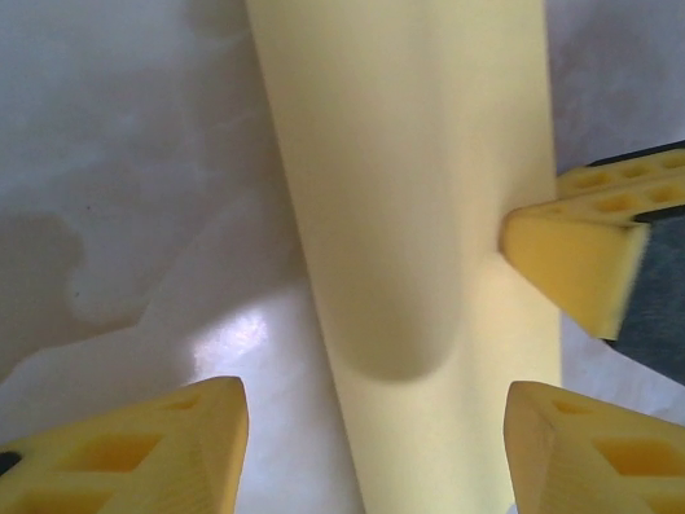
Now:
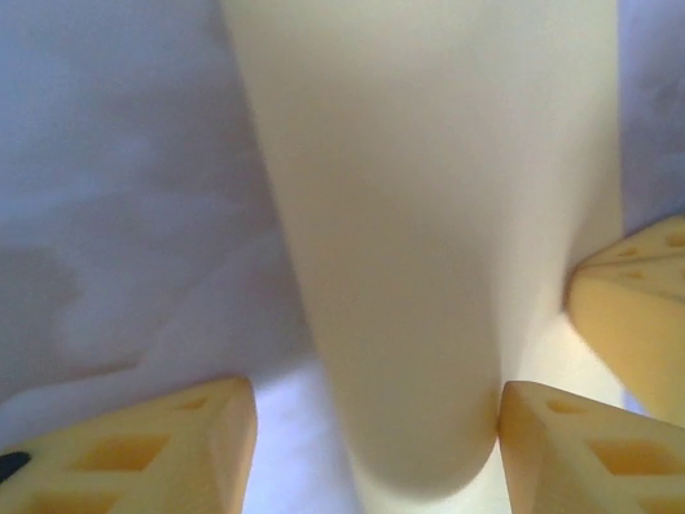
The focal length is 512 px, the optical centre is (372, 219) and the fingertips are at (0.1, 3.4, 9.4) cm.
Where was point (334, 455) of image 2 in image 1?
[322, 386]
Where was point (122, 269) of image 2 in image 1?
[119, 233]
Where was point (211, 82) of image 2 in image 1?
[188, 64]
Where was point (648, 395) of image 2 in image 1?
[572, 304]
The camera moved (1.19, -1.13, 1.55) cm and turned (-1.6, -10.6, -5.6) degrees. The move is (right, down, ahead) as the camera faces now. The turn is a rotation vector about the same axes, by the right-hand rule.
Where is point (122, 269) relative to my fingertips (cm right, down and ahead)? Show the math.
Same point in image 1: (119, 233)
Lens distortion: small
Corrected for the turn = (119, 233) rotated by (1.6, 10.6, 5.6) degrees = (228, 200)
Disparity in x = 228 - 122 = 106 px
Pixels from centre = 228 - 372 = -144 px
Depth = (focal length * move right - pixels from centre * move ahead) / disparity = (512 * 1.19 - (-144) * 1.55) / 106 = (609.28 - (-223.2)) / 106 = 832.48 / 106 = 7.9 cm
Right of the camera = (x - centre x) * depth / focal length = (122 - 372) * 7.9 / 512 = -3.9 cm
Down from the camera = (y - centre y) * depth / focal length = (269 - 219) * 7.9 / 512 = 0.8 cm
From the fingertips = (right, down, depth) - fingertips = (-3.9, 0.8, 7.9) - (0.1, 3.4, 9.4) = (-4.0, -2.6, -1.5) cm
Between the fingers? no
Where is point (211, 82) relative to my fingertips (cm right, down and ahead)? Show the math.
Same point in image 1: (188, 64)
Lens distortion: small
Corrected for the turn = (188, 64) rotated by (1.6, 10.6, 5.6) degrees = (304, 43)
Disparity in x = 304 - 211 = 93 px
Pixels from centre = 304 - 372 = -68 px
Depth = (focal length * move right - pixels from centre * move ahead) / disparity = (512 * 1.19 - (-68) * 1.55) / 93 = (609.28 - (-105.4)) / 93 = 714.68 / 93 = 7.7 cm
Right of the camera = (x - centre x) * depth / focal length = (211 - 372) * 7.7 / 512 = -2.4 cm
Down from the camera = (y - centre y) * depth / focal length = (82 - 219) * 7.7 / 512 = -2.1 cm
From the fingertips = (right, down, depth) - fingertips = (-2.4, -2.1, 7.7) - (0.1, 3.4, 9.4) = (-2.5, -5.5, -1.7) cm
Between the fingers? no
